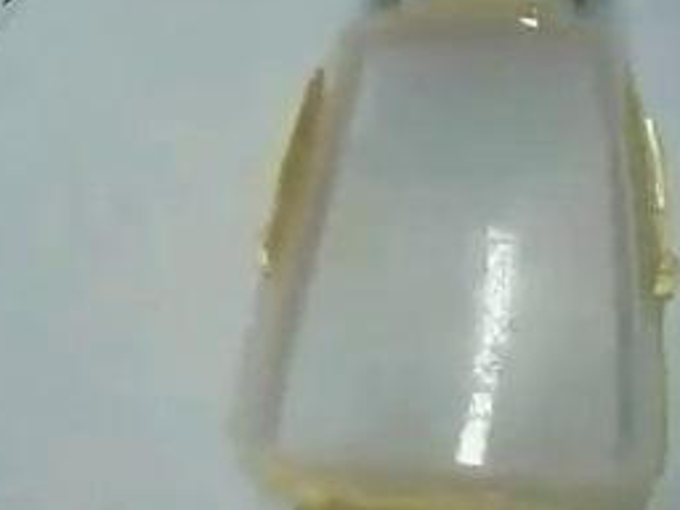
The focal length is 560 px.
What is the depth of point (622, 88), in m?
0.18
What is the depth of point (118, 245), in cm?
17.5
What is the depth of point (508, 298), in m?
0.15
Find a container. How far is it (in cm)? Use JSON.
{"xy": [450, 413], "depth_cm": 14.0}
